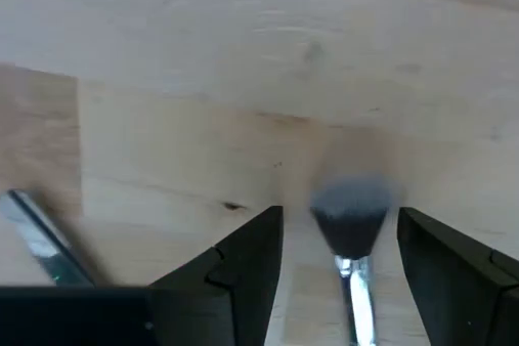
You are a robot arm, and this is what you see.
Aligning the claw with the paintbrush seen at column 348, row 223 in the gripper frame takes 0.002 meters to the right and 0.004 meters down.
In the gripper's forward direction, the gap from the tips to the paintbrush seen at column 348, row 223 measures 0.005 meters.
